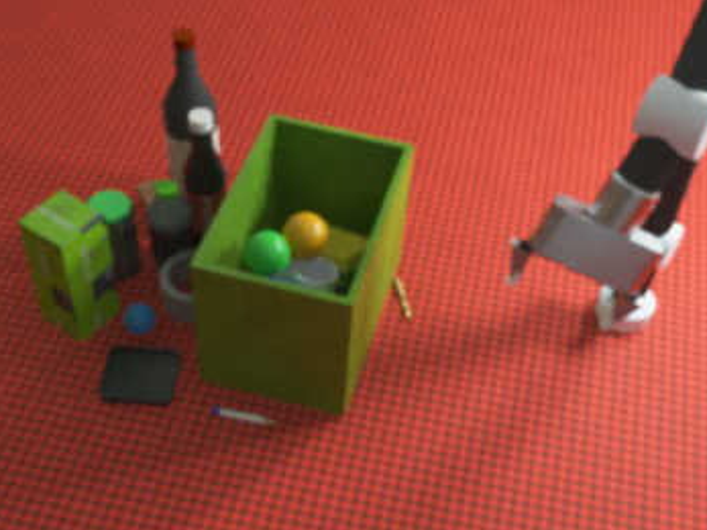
Query: How far does the camera sit from the can near (119, 231)?
Result: 4.8 ft
Query: Looking at this photo, what's the depth of the ball near (267, 253)?
Result: 4.3 ft
Query: the depth at the bottle near (202, 176)?
Result: 4.8 ft
Query: How much distance separates the camera from the spot at (188, 151)?
Result: 5.0 ft
Query: Range to the spot at (351, 261)?
Result: 4.8 ft
Query: Does the spot at (111, 359) appear closer to the camera than the spot at (333, 111) in this picture?
Result: Yes
